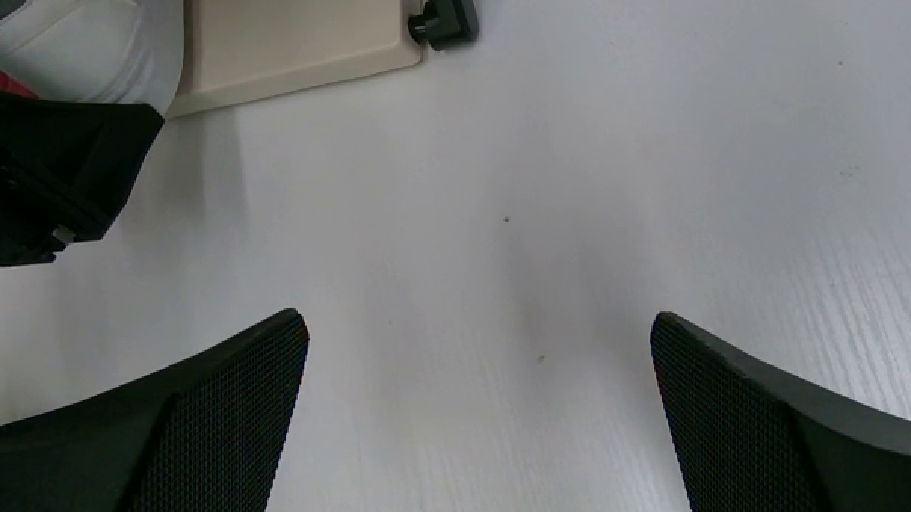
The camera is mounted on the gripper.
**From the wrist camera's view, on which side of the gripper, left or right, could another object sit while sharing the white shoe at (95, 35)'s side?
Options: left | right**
left

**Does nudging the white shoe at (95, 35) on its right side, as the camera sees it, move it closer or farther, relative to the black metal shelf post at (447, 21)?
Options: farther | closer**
farther

